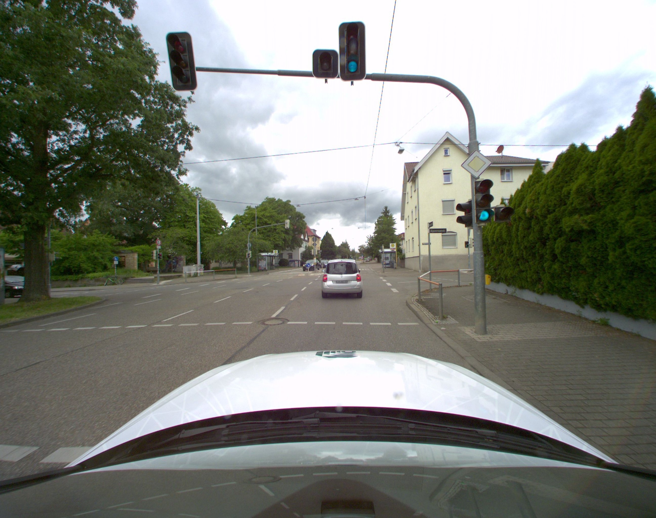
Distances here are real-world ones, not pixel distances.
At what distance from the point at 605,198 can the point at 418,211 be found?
20725 mm

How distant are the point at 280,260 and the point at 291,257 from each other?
2.85m

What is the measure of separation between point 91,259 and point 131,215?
13822mm

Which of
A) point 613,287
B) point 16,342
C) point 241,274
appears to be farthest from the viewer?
point 241,274

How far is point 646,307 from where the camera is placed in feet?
12.7

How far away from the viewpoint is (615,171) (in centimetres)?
401

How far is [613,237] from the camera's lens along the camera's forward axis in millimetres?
4021

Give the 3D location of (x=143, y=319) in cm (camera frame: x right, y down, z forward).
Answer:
(-561, 179, 726)

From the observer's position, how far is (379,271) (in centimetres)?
3051

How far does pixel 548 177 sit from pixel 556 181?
329 millimetres

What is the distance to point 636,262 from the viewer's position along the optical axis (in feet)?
12.0

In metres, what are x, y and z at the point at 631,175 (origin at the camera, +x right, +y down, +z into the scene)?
(4.42, -1.20, 3.63)

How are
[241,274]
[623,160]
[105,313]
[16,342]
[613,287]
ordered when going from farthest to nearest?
1. [241,274]
2. [105,313]
3. [16,342]
4. [613,287]
5. [623,160]

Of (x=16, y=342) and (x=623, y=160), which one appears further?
(x=16, y=342)

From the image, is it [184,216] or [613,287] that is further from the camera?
[184,216]

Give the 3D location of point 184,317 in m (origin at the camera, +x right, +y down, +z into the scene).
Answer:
(-4.37, 1.74, 7.26)

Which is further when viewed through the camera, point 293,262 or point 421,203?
point 293,262

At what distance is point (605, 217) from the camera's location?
13.6 feet

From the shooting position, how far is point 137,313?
26.6 feet

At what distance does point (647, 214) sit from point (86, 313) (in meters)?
14.5

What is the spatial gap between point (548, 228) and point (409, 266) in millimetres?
25233

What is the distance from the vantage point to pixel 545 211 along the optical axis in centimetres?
571

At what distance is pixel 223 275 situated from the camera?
3207 centimetres
